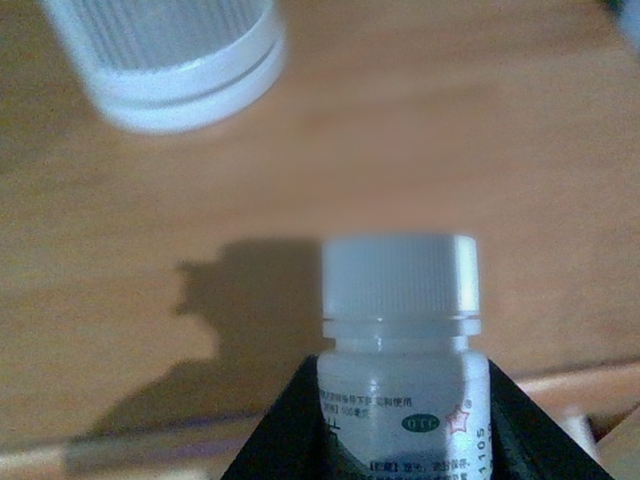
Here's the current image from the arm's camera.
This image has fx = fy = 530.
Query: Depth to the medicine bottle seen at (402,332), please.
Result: 0.080 m.
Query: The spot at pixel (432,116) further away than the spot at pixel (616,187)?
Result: Yes.
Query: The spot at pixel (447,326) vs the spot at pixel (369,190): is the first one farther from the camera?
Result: No.
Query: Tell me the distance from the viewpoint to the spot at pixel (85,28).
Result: 0.275 m.
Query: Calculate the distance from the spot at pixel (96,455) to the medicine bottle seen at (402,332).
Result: 0.176 m.
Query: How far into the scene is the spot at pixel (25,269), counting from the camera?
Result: 0.266 m.
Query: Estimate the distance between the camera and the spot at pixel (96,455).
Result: 0.207 m.
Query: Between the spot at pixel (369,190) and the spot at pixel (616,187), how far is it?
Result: 0.120 m.
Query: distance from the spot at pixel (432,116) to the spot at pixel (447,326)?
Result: 0.233 m.
